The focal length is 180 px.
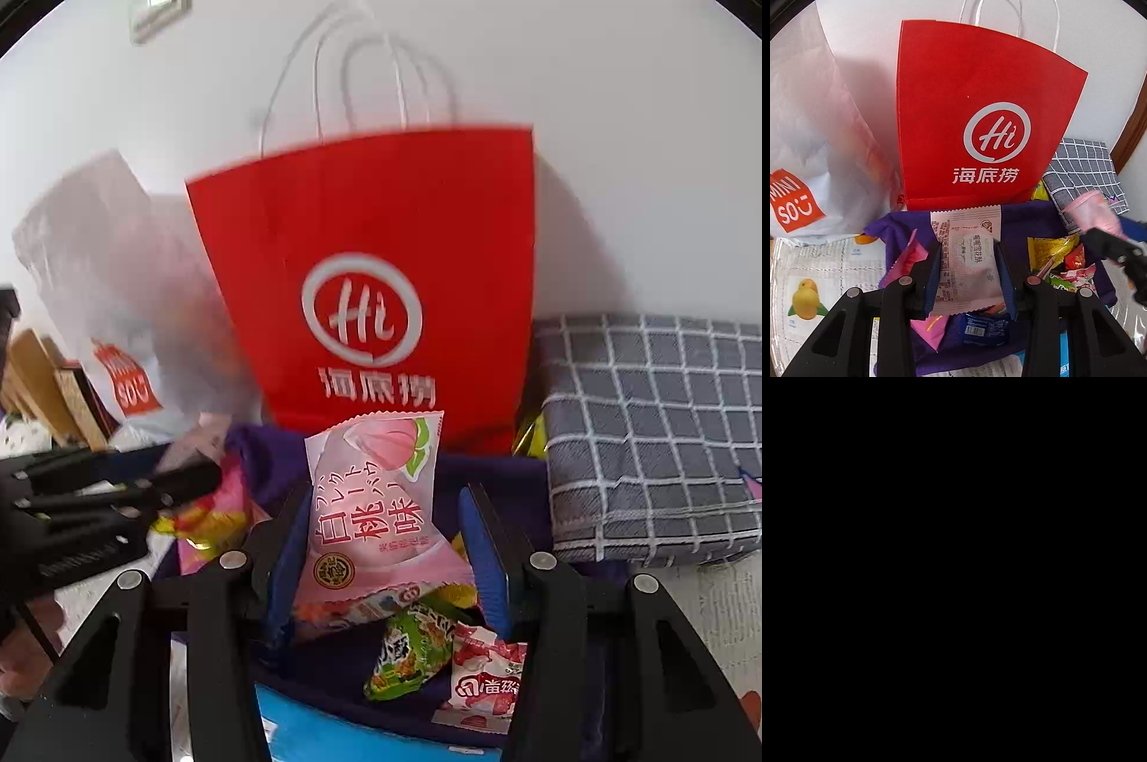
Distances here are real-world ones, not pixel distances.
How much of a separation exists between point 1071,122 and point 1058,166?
13.0 cm

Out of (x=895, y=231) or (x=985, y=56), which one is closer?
(x=985, y=56)

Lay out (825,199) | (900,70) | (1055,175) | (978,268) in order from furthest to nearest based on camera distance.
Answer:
(1055,175) > (825,199) > (900,70) > (978,268)

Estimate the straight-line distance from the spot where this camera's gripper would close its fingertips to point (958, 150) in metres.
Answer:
0.12

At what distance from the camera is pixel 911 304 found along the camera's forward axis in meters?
0.06

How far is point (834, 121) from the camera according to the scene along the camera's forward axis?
0.432ft

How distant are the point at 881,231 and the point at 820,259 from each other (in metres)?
0.12

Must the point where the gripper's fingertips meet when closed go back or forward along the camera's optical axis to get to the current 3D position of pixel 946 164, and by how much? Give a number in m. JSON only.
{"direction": "forward", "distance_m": 0.090}

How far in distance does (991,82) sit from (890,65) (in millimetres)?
156

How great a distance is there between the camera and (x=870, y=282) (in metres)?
0.19

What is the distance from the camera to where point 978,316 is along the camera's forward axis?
15.5cm

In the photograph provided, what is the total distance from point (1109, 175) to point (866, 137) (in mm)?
592

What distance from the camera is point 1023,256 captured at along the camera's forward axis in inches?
9.93

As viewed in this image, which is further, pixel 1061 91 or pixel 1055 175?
pixel 1055 175

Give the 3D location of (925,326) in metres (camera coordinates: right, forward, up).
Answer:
(-0.034, 0.131, -0.130)

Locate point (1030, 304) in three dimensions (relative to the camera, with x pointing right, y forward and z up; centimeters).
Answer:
(3.2, 6.2, -5.1)

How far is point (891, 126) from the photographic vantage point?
0.27 metres

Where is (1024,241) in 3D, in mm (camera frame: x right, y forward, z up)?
(109, 273, -88)

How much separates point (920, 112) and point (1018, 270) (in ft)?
0.51

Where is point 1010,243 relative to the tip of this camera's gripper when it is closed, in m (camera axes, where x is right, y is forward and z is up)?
(0.076, 0.140, -0.044)

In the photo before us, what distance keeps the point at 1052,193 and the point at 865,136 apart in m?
0.32

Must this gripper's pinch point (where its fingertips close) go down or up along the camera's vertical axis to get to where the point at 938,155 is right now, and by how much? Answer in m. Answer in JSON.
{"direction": "up", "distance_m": 0.082}

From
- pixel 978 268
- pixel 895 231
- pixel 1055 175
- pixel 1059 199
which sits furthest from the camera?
pixel 1055 175

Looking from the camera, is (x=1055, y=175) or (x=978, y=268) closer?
(x=978, y=268)

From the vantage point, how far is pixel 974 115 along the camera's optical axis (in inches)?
6.88

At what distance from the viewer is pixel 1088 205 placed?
11.7 centimetres

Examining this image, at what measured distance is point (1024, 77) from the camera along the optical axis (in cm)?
15.1
